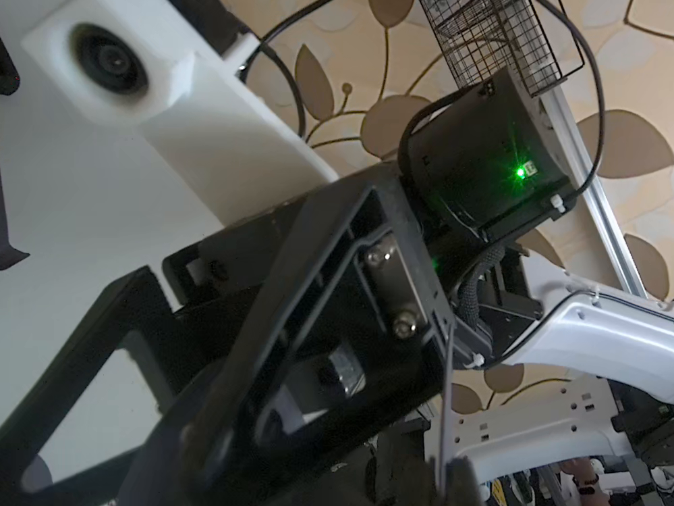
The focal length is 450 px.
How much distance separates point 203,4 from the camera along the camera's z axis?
0.504ft

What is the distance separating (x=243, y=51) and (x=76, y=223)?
0.34 metres

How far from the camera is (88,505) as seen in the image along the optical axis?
0.15m

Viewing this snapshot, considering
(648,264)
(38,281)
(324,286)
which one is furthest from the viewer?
(648,264)

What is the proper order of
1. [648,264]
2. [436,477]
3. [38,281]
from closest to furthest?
1. [436,477]
2. [38,281]
3. [648,264]

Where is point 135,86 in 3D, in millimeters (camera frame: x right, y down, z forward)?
(-61, -49, 157)

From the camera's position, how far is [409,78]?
684 millimetres

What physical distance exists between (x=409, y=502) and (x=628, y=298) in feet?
1.02

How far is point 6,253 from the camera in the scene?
36.5cm

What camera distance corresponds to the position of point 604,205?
0.59 m

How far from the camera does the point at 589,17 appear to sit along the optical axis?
1.795 feet

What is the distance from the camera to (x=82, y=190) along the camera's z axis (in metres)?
0.46

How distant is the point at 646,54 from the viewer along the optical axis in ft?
1.74

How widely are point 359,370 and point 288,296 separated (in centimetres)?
3.1

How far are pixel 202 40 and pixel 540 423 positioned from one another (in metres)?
0.43

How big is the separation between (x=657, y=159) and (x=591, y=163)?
101 mm

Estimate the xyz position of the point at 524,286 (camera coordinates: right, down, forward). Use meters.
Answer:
(0.121, 0.021, 0.275)

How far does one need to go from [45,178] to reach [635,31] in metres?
0.68

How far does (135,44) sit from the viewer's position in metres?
0.15

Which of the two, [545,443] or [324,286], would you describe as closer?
[324,286]

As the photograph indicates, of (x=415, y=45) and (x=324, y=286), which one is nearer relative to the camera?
(x=324, y=286)

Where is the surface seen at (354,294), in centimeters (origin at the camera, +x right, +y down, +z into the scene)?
(0.6, 1.1, 12.9)

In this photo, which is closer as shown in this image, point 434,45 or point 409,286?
point 409,286
